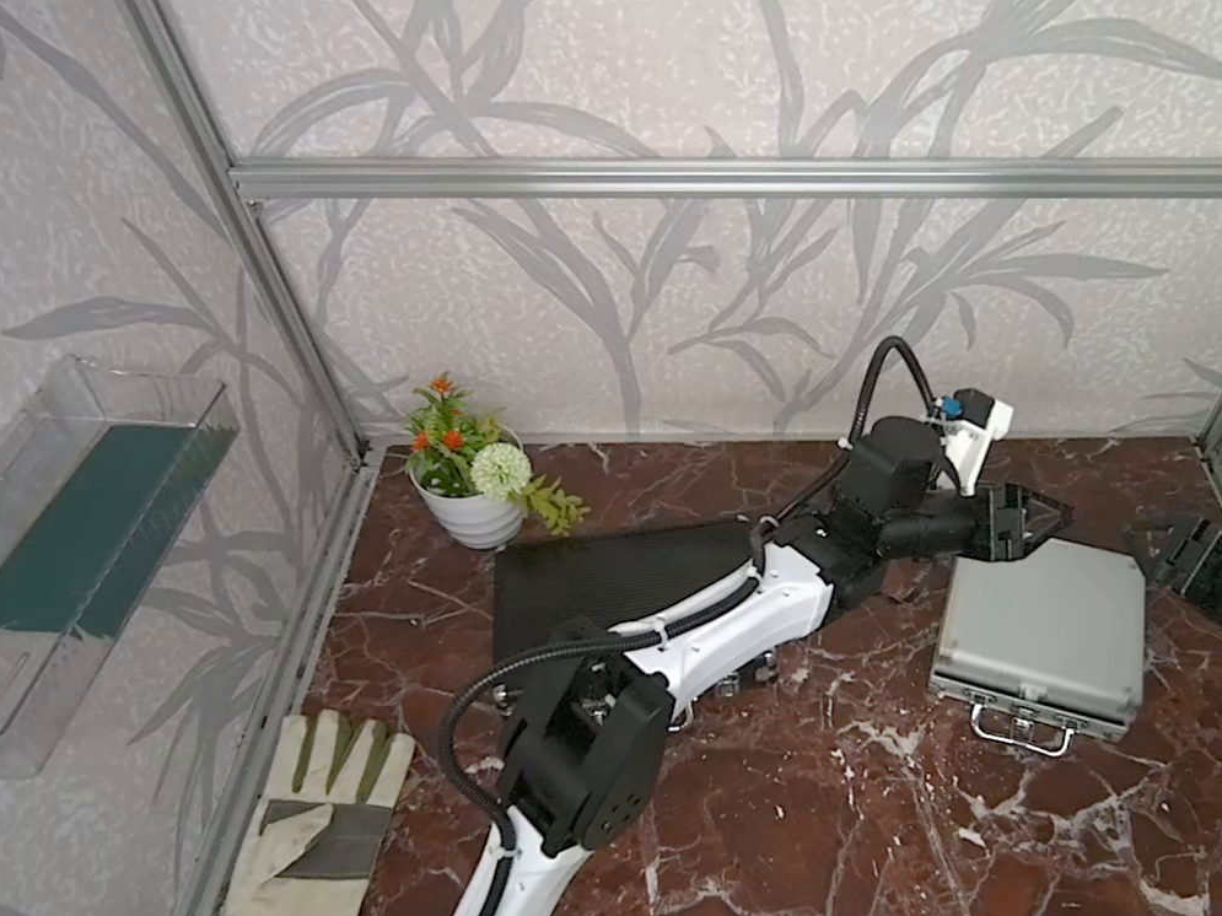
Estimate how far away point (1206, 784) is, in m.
0.922
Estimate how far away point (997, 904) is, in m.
0.852
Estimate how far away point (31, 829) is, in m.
0.726
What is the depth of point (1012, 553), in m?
0.761
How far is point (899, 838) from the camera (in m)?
0.890
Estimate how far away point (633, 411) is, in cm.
123.9
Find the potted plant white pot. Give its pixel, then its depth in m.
(473, 473), 0.994 m
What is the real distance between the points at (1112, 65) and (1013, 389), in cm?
43.2
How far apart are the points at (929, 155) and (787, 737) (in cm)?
64.0
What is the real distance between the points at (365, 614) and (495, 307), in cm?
40.0
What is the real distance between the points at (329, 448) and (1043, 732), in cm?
97.9
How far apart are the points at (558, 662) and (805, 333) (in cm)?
68.5
